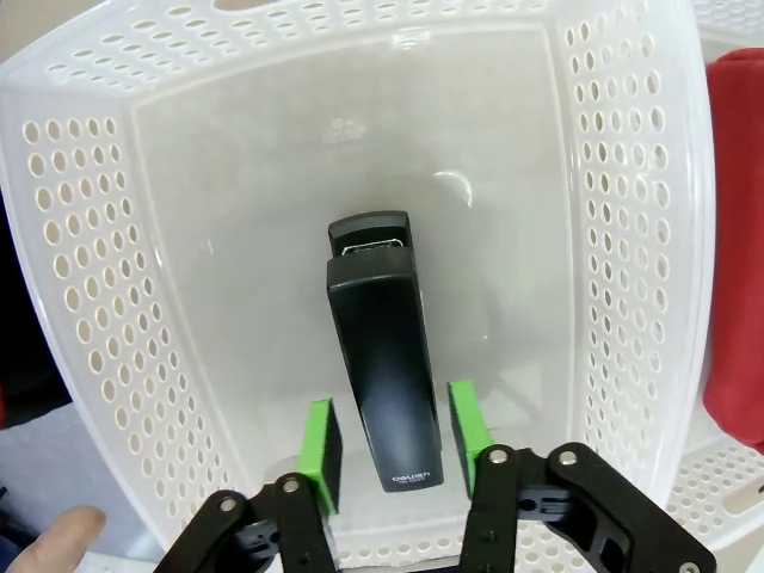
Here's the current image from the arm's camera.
Edge to edge, the black stapler spans 1 inch.
Measured from the camera, the black stapler is 5 inches away.
